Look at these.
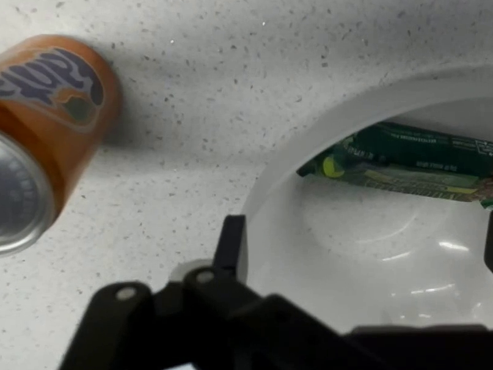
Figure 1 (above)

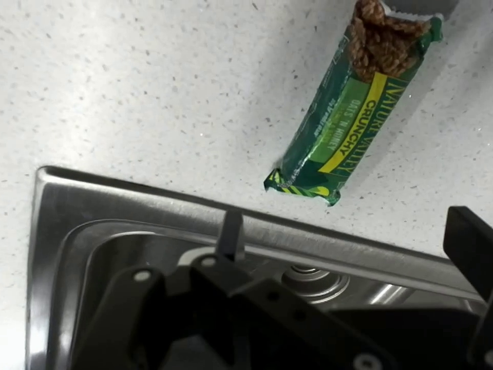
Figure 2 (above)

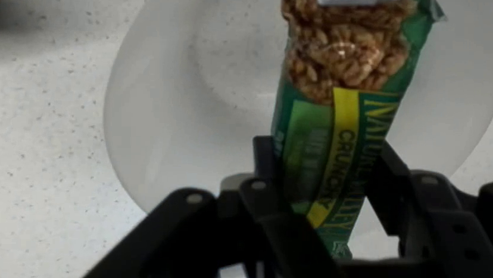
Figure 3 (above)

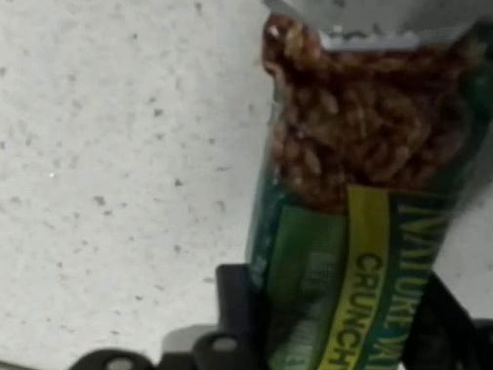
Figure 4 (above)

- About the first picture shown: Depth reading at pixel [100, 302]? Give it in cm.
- roughly 10.7 cm
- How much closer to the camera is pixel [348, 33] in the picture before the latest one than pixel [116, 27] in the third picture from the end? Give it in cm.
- 6.9 cm
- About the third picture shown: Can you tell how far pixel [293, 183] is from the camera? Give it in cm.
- roughly 15.0 cm
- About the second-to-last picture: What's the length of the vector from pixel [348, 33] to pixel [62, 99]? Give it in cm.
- roughly 22.2 cm
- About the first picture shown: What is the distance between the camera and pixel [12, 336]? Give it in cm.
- roughly 33.3 cm
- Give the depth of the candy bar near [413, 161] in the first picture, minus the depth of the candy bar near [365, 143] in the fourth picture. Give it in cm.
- 9.4 cm
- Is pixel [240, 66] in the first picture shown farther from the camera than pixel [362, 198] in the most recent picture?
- yes
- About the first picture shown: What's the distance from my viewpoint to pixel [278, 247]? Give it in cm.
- roughly 27.6 cm
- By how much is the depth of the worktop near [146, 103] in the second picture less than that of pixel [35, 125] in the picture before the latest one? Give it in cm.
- 7.6 cm
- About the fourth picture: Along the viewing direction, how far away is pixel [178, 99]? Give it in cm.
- roughly 17.2 cm
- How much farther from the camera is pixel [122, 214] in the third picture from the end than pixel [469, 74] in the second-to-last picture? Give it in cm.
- 4.4 cm
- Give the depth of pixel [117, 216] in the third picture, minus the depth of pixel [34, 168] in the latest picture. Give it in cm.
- 18.5 cm
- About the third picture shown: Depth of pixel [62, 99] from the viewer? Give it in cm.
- roughly 28.6 cm
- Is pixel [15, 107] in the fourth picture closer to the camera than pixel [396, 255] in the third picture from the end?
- yes
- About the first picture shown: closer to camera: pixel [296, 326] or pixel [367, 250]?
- pixel [296, 326]
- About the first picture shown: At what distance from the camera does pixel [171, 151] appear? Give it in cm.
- roughly 26.4 cm
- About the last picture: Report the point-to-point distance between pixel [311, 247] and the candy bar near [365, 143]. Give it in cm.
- roughly 2.3 cm
